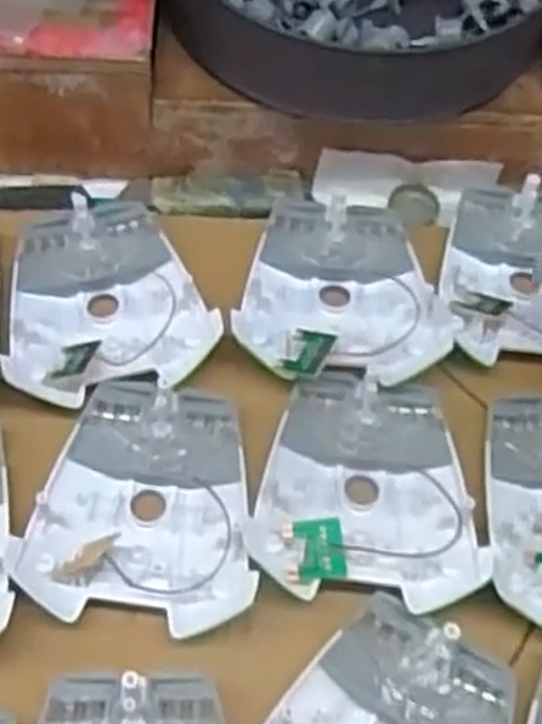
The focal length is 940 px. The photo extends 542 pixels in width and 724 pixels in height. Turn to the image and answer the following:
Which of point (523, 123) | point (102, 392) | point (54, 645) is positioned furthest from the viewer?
point (523, 123)

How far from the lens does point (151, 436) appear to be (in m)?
0.433

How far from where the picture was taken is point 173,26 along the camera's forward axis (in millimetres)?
486

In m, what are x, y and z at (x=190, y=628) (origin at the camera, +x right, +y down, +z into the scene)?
(-0.034, 0.109, 0.390)

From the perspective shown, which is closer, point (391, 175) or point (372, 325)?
point (372, 325)

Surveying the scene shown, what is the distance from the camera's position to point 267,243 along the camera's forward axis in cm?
48.8

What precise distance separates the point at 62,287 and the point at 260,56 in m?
0.150

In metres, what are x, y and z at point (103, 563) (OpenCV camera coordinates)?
(-0.071, 0.085, 0.398)

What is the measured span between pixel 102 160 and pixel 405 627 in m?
0.289

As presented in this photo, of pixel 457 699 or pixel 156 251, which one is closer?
pixel 457 699

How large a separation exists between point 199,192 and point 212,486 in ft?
0.561

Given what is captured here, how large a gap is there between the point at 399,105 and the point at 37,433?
23.2 centimetres

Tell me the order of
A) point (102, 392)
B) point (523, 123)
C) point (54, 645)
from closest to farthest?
point (54, 645)
point (102, 392)
point (523, 123)

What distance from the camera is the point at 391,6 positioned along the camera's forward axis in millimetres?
494

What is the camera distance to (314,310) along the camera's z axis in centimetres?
48.0

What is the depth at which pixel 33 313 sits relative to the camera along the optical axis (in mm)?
461

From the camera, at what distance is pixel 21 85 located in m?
0.464

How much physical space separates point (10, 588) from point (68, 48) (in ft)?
0.826

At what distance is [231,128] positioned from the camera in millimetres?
494

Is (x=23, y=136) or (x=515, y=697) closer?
(x=515, y=697)

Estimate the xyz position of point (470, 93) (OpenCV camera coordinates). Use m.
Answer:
(0.100, -0.134, 0.474)

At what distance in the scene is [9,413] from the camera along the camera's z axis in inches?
17.00

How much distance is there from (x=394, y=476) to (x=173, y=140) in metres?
0.211
